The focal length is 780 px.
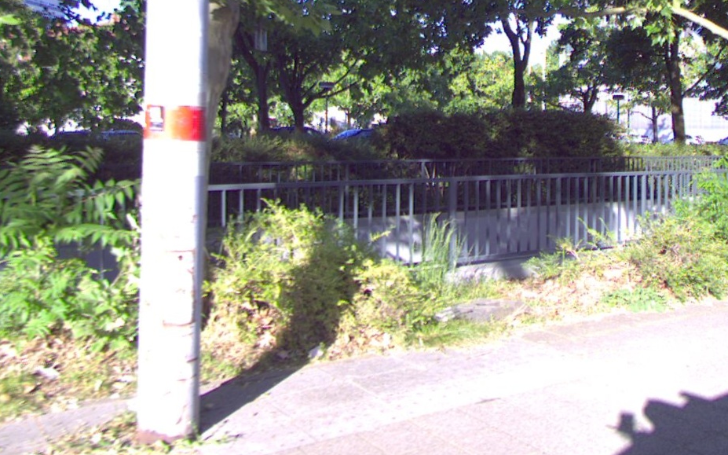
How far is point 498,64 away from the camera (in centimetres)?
4606

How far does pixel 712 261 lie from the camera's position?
6924 millimetres

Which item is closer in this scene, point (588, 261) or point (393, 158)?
point (588, 261)

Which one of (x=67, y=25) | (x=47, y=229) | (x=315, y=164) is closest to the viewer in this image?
(x=47, y=229)

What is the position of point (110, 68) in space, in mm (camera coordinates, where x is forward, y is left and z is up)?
(54116, 17621, 10676)

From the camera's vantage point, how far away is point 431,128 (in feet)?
44.9

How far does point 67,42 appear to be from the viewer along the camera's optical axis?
1177cm

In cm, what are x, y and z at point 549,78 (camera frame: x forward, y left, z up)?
(3655, -892, 687)

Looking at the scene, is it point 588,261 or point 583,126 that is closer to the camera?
point 588,261

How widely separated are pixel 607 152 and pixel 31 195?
13.3m

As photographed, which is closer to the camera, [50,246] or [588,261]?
[50,246]

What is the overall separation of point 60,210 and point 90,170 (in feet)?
1.28

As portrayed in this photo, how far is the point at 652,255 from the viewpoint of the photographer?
6.91 m

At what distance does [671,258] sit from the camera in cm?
685

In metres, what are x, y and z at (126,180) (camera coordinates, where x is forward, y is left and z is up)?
(11.11, 3.33, 0.66)

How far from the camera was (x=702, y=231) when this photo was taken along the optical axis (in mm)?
7501

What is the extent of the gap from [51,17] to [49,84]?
128 centimetres

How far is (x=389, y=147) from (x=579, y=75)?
23.8 m

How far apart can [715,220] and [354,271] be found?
5.92 meters

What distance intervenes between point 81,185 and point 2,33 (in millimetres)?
1230

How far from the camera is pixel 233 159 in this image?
1115 centimetres

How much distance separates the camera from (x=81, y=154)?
455cm

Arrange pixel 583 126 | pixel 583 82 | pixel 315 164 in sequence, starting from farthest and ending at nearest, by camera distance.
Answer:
pixel 583 82
pixel 583 126
pixel 315 164
